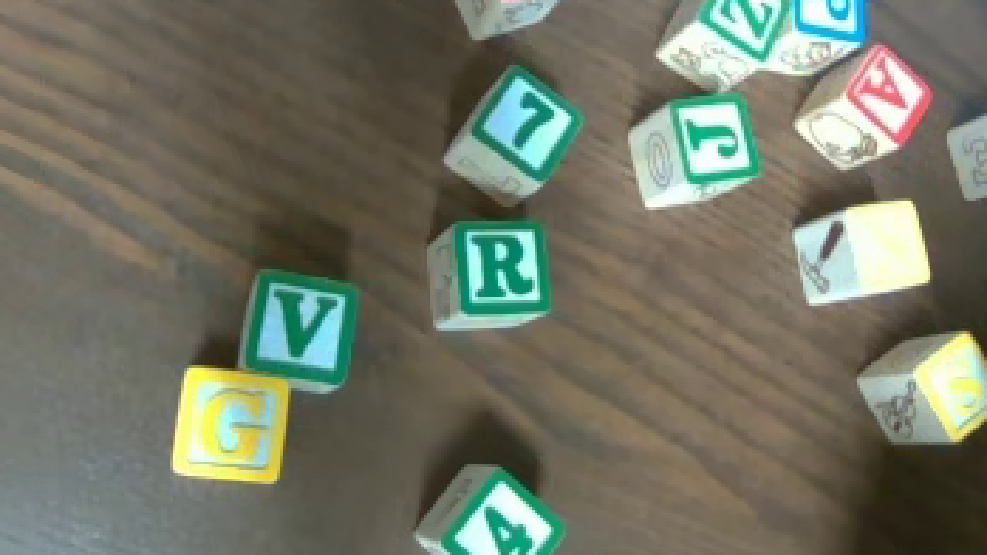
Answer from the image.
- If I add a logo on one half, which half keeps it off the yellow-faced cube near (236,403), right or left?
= right
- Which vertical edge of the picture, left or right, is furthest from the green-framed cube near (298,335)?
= right
